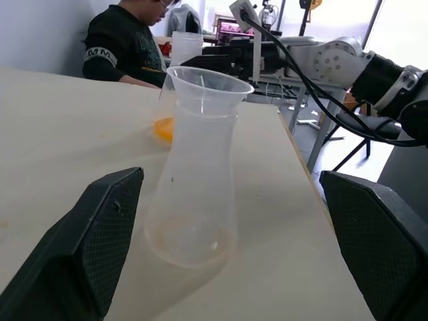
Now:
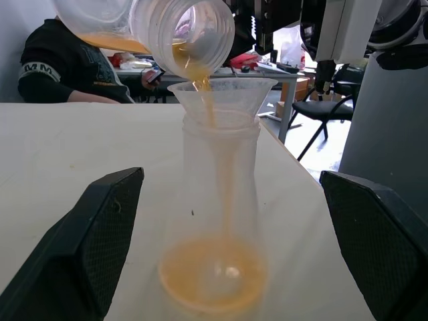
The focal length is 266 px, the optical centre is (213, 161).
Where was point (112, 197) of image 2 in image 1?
on the gripper
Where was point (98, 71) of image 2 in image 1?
[147, 57]
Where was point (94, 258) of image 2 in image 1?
on the gripper
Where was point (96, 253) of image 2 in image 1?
on the gripper
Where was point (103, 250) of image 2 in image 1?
on the gripper
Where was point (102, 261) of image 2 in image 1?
on the gripper
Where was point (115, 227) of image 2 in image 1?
on the gripper
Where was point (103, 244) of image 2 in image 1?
on the gripper
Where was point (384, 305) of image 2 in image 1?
on the gripper
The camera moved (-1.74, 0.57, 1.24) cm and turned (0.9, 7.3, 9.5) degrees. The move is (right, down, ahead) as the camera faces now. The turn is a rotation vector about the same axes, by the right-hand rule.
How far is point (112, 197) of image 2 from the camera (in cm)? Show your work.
Same point in image 1: it moves with the camera, so can't triangulate
Depth ≈ 7.0 cm
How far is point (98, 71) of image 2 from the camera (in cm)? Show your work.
Same point in image 1: (147, 57)
Lens distortion: small
Corrected for the turn = (147, 57) rotated by (-0.9, -7.3, -9.5) degrees = (93, 73)
Shift in x = 93 − 98 = -5 px, too small to triangulate
Depth ≈ 92.9 cm
